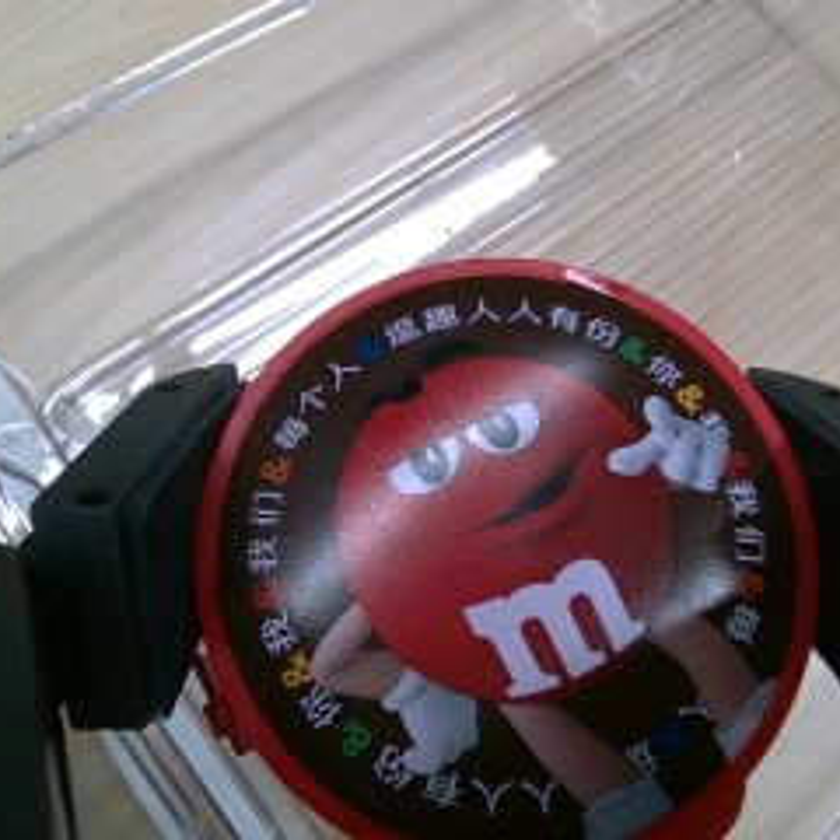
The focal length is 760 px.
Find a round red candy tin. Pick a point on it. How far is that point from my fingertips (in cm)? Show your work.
Where the fingertips would meet: at (510, 463), depth: about 11.2 cm
Round red candy tin: at (505, 575), depth: about 8.0 cm
Forward = object depth - fingertip depth = 8.0 - 11.2 = -3.2 cm
Right of the fingertips: about -0.3 cm
Down from the fingertips: about 1.0 cm
Distance = sqrt(forward^2 + right^2 + down^2) = sqrt((-3.2)^2 + (-0.3)^2 + 1.0^2) = 3.4 cm
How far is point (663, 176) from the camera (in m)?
0.22
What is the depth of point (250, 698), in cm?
7.8
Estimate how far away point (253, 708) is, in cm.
7.7
